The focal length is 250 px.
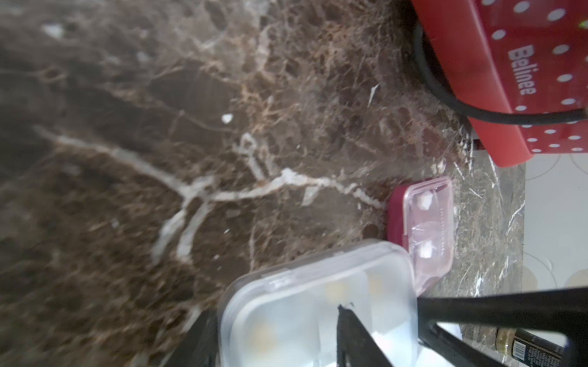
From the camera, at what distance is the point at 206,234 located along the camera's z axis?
0.09 meters

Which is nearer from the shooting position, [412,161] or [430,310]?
[430,310]

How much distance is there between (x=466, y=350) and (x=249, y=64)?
16.3 cm

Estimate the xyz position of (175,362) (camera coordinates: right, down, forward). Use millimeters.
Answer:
(-33, 47, 66)

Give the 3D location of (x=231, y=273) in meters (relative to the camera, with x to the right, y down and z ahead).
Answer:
(-0.027, 0.035, 0.101)

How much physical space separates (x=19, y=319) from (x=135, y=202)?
0.04 metres

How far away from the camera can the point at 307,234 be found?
12.8 cm

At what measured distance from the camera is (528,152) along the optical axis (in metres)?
0.25

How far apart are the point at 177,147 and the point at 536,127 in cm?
27.8

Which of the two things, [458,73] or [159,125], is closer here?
[159,125]

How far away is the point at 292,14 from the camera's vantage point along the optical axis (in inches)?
4.64

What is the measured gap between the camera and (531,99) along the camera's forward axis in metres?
0.20

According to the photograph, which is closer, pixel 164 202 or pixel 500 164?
pixel 164 202

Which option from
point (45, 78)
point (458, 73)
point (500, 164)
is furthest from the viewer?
point (500, 164)

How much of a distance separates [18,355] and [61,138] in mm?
57

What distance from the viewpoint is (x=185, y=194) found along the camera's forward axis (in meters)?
0.09

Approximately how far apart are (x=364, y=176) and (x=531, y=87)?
140 millimetres

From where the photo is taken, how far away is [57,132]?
0.214 feet

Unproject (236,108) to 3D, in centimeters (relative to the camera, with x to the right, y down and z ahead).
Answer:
(-2.4, -2.9, 10.1)

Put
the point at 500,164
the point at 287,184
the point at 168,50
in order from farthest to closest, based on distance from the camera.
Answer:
the point at 500,164 → the point at 287,184 → the point at 168,50

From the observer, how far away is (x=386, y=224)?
17.5cm

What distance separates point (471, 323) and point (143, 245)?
14.7 centimetres

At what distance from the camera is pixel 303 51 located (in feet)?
0.40
